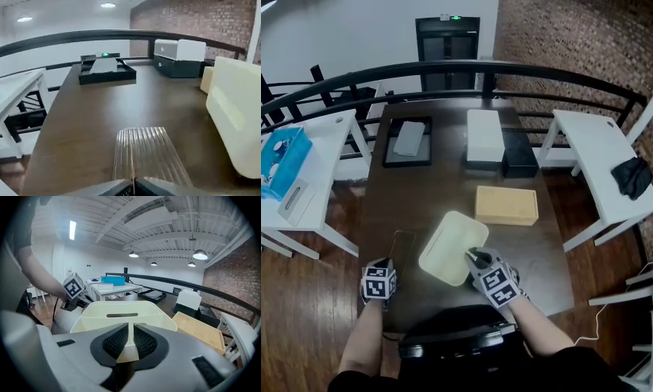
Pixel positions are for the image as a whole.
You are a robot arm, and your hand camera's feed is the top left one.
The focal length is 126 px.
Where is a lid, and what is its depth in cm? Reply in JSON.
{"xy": [141, 148], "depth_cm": 19.3}
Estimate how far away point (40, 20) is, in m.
3.257
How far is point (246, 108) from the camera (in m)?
0.126
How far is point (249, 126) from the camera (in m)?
0.115
